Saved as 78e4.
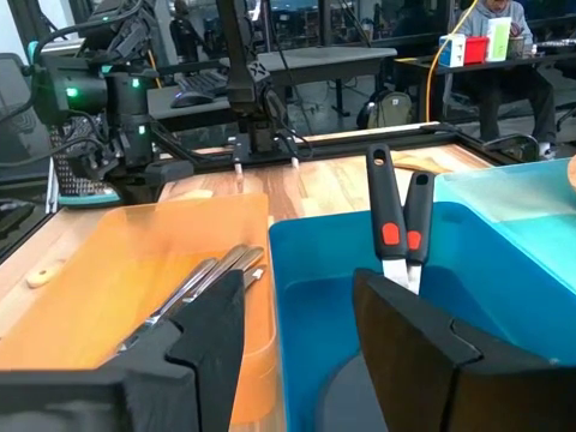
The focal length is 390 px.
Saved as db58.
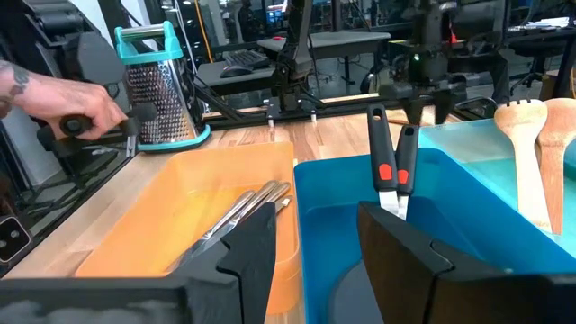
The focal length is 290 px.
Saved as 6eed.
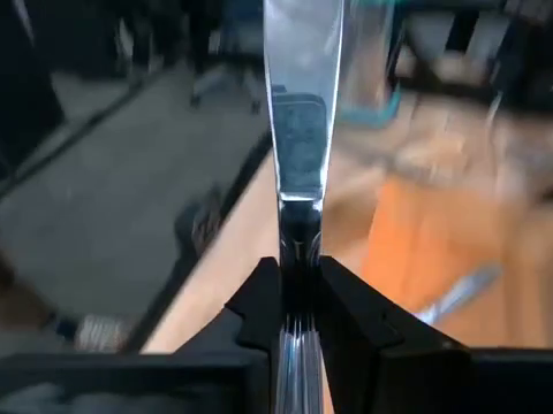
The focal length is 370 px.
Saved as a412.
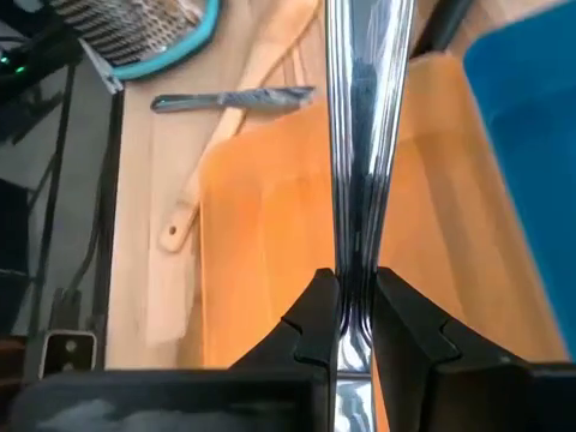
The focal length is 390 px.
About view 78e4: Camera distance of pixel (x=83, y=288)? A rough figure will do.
I'd say 14 in.
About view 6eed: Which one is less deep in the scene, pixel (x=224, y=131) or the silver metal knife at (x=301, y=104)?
The silver metal knife at (x=301, y=104) is closer.
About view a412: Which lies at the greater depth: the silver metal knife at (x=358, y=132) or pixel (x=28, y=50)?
Pixel (x=28, y=50) is the more distant one.
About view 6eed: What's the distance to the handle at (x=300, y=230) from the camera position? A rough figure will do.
Its depth is about 4 in.
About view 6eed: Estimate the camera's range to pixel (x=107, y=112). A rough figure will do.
Around 90 in.
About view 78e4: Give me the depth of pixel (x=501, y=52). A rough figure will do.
I'd say 86 in.
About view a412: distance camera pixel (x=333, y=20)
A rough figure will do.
Around 3 in.
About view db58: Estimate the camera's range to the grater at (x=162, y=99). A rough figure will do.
Roughly 24 in.
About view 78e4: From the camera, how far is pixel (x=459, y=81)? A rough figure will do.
99 in, roughly.
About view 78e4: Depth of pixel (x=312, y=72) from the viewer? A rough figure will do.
Close to 53 in.
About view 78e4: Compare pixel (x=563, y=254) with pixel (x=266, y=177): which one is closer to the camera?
The nearer one is pixel (x=563, y=254).
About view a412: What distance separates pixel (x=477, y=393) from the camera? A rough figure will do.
2 in from the camera.
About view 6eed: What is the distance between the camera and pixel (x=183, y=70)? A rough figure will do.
Around 105 in.
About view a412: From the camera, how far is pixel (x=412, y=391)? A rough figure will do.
Depth: 3 in.
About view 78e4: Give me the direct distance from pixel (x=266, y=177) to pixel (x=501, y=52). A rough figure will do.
roughly 82 in
